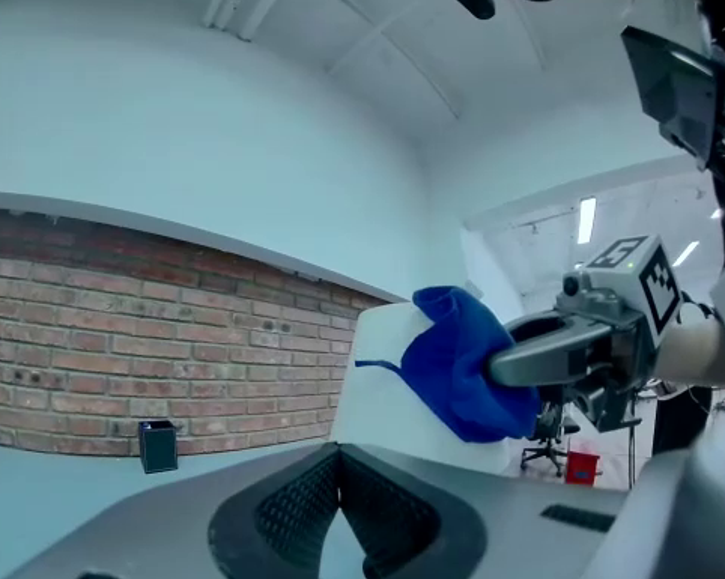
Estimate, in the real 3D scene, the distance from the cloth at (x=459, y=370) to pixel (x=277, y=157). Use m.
Approx. 1.028 metres
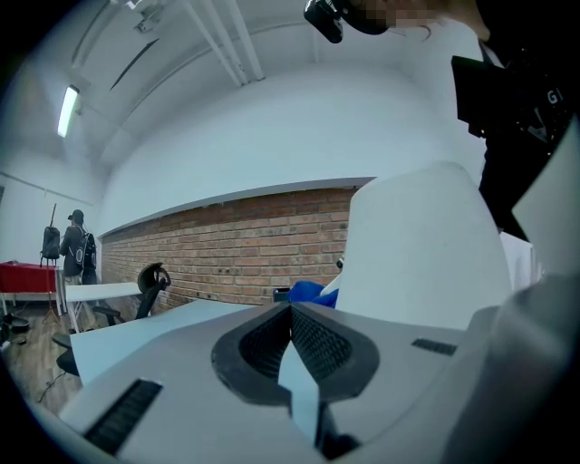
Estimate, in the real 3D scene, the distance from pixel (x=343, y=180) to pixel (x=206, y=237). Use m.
Approx. 0.980 metres
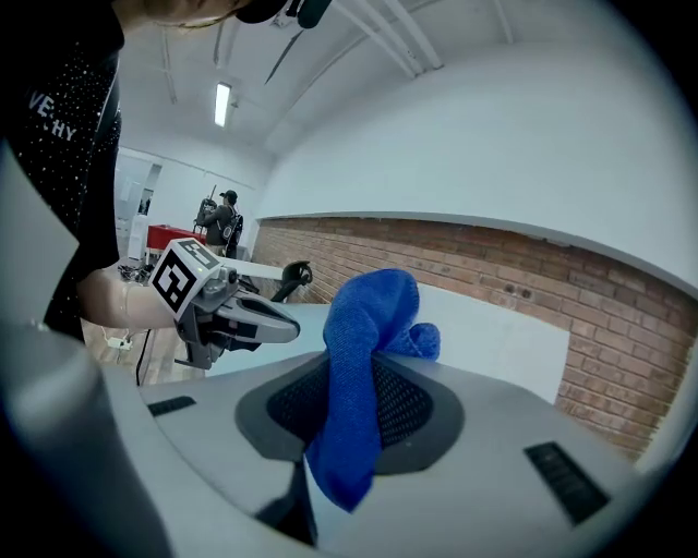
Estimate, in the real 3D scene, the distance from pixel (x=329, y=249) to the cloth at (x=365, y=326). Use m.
Approx. 1.339 metres
